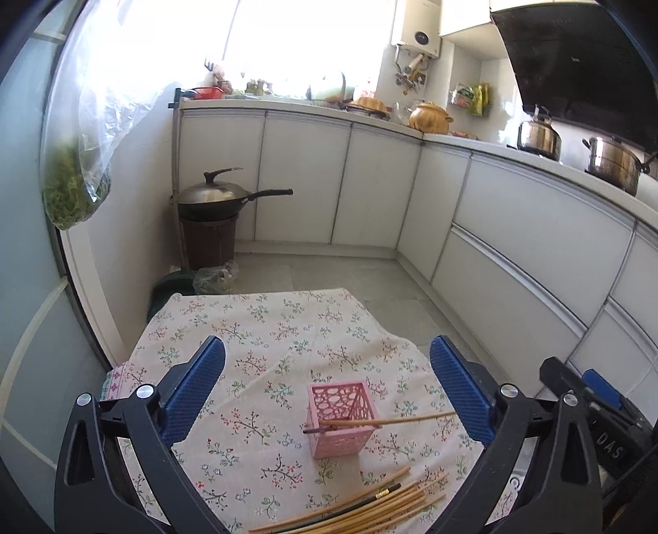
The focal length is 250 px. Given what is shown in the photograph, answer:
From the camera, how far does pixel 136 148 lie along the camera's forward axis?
0.56 meters

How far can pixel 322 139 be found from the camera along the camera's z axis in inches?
42.26

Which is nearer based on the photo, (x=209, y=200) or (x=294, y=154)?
(x=209, y=200)

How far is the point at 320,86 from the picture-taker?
1.24 metres

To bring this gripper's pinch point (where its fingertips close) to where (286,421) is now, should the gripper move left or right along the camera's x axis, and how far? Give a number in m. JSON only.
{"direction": "left", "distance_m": 0.066}

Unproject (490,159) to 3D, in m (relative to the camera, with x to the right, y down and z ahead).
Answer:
(0.611, -0.416, 0.756)

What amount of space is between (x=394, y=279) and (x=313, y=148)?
786mm

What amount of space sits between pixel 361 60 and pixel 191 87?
3.961 feet

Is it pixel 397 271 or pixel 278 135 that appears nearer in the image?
pixel 278 135

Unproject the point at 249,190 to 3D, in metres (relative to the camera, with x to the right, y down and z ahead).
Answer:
(-0.380, -0.368, 1.119)

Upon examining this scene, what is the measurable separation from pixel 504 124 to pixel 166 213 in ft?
6.34

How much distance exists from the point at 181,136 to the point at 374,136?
0.92m

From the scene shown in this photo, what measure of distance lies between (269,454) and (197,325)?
11.55 inches

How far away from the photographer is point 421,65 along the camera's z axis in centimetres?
131.3

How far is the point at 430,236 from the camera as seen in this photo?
3.807 ft

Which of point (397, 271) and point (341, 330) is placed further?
point (397, 271)

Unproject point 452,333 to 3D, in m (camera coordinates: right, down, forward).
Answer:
(0.533, 0.284, 0.988)

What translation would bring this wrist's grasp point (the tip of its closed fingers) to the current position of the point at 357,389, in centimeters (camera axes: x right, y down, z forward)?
(3.8, 12.5, 17.6)

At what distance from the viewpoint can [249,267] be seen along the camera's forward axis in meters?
1.20

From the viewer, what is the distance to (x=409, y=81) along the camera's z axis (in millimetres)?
1392

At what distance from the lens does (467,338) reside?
929 mm

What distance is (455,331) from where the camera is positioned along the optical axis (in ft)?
3.29

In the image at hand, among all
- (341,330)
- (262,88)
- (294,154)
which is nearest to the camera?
(341,330)

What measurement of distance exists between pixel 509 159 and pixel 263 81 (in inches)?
59.77

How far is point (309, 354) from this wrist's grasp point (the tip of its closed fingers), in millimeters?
349

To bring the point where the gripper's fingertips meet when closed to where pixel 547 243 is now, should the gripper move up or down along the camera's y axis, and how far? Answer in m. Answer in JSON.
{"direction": "up", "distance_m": 0.110}

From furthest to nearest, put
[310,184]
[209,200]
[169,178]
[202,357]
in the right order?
[310,184] > [169,178] > [209,200] > [202,357]
